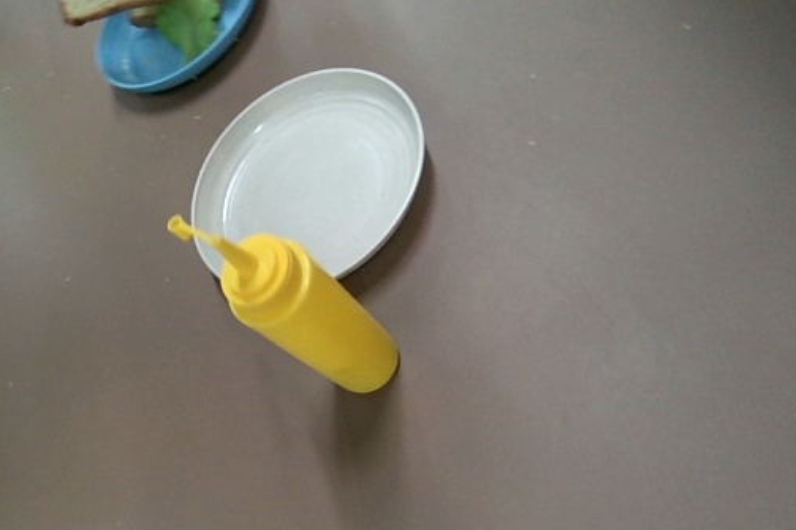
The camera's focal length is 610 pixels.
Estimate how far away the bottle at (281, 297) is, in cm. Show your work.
Real size ≈ 4.4 cm
Opposite edges: (251, 328), (315, 264)
Size in pixels = √((315 - 251)² + (328 - 264)²) = 91 px
Distance from the camera = focal length × real size / size in pixels = 610 × 4.4 / 91 = 29.5 cm
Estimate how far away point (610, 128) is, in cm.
40.2
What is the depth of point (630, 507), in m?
0.323
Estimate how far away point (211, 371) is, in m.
0.472
